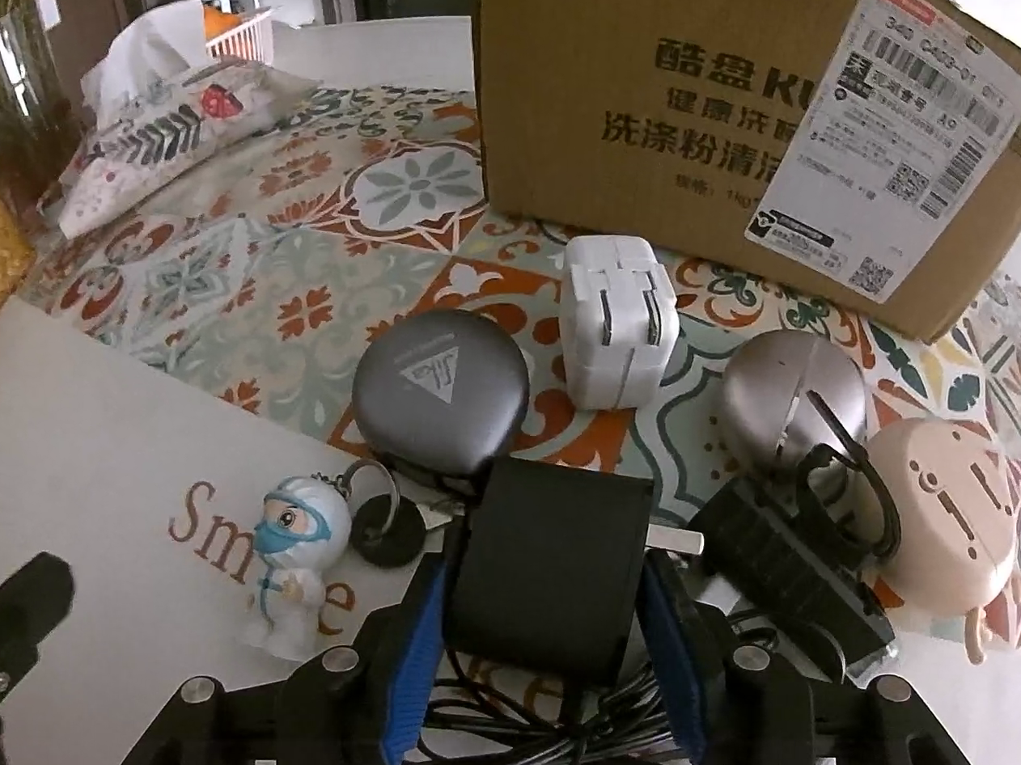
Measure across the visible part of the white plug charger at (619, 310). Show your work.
Real span ≈ 5.6 cm
Endpoints: (619, 235), (619, 408)
Apparent span = 408 − 235 = 173 px
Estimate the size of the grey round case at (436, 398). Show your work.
Real span ≈ 5.4 cm
Endpoints: (398, 469), (482, 316)
Apparent span = √((482 − 398)² + (469 − 316)²) = 175 px
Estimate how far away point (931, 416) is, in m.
0.17
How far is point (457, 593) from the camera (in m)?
0.11
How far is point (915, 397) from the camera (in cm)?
17.9
